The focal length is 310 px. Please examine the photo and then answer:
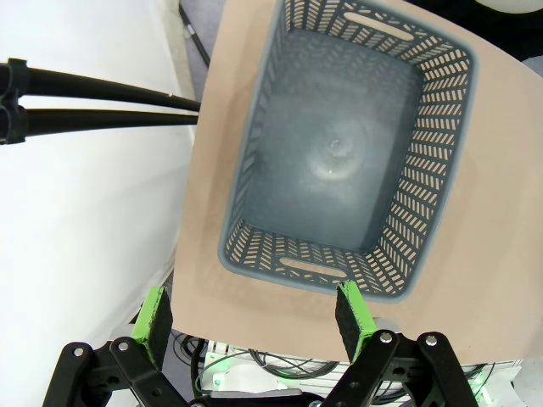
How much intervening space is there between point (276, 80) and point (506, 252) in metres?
0.499

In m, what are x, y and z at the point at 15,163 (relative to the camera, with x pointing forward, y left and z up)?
(0.382, 0.427, 0.071)

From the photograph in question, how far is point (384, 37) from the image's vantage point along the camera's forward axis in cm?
31.4

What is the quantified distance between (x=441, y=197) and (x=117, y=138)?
2.380ft

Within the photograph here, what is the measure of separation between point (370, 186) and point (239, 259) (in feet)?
0.695

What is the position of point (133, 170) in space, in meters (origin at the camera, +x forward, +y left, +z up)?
(0.775, 0.374, 0.095)

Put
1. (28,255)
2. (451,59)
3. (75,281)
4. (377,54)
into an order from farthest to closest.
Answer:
(75,281) > (28,255) > (377,54) > (451,59)

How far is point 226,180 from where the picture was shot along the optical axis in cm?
42.2

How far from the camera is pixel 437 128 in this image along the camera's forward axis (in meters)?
0.330

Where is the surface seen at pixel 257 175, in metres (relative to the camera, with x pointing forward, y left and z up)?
(0.415, 0.019, 0.040)

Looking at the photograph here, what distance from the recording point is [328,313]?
1.558 ft

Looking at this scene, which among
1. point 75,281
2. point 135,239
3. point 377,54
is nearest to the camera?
point 377,54

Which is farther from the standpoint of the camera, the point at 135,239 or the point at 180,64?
the point at 180,64

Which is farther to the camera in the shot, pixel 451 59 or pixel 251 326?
pixel 251 326

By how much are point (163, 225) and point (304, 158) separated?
0.674 m

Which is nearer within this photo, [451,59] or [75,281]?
[451,59]

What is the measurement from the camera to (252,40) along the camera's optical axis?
37.2 cm

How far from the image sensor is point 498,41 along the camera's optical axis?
1.593 feet

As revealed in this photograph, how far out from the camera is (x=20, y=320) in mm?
361

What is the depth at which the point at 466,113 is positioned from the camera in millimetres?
272

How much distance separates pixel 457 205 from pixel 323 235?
223 millimetres

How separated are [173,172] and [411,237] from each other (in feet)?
2.894

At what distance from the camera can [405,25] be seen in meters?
0.263
